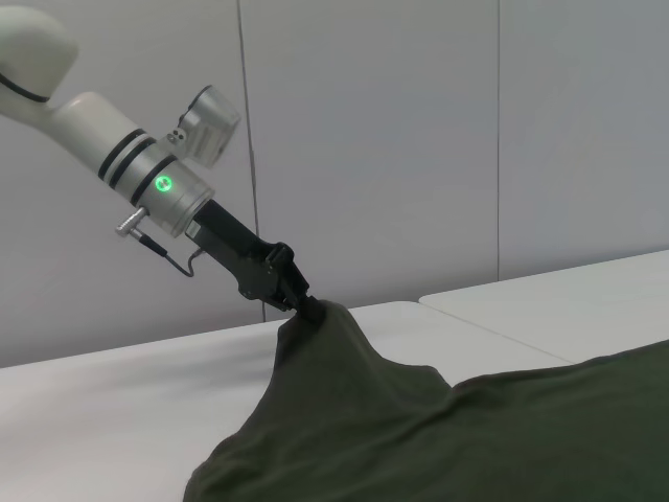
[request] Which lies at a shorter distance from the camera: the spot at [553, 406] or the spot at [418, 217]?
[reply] The spot at [553, 406] is nearer.
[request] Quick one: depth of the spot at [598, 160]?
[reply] It's about 1.075 m away.
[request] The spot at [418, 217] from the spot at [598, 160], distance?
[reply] ~0.349 m
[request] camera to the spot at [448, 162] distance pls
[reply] The spot at [448, 162] sits about 0.968 m away.
